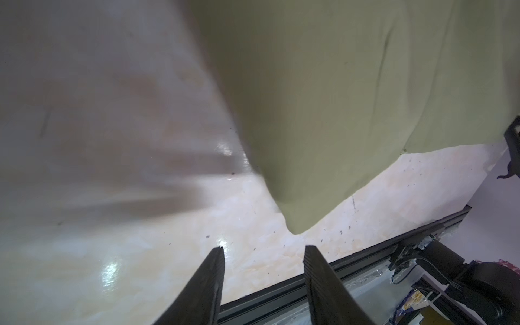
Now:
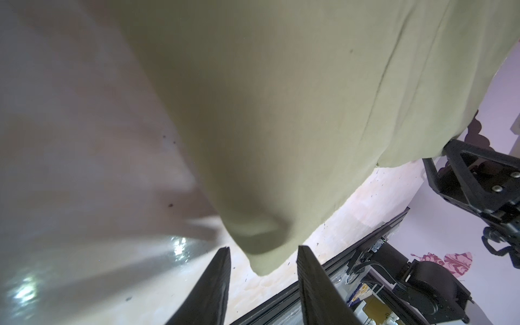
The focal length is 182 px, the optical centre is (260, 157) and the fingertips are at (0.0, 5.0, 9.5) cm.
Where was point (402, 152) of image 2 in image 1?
[433, 137]
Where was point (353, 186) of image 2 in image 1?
[376, 168]
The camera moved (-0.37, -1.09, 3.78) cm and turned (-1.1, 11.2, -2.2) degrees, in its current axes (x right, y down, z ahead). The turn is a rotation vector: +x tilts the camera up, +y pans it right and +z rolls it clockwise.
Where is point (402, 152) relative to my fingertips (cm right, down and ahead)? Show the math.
Match in image 1: (433, 137)
Lens distortion: small
With the camera's turn undone = (433, 137) rotated by (1.1, -11.2, 2.2) degrees = (376, 142)
Parallax in x = 376 - 402 = -26 px
Pixels from centre = 376 - 260 = 116 px
Depth = (focal length * move right - pixels from centre * move ahead) / parallax = (182 * (-0.37) - 116 * 3.78) / (-26) = (-67.34 - 438.48) / (-26) = -505.82 / (-26) = 19.5 cm
Right of the camera = (x - centre x) * depth / focal length = (402 - 260) * 19.5 / 182 = 15.2 cm
Down from the camera = (y - centre y) * depth / focal length = (152 - 157) * 19.5 / 182 = -0.5 cm
Offset = (right, down, depth) - fingertips = (15.2, -0.5, 19.5) - (0.0, 5.0, 9.5) = (15.2, -5.5, 10.0) cm
Between the fingers? no
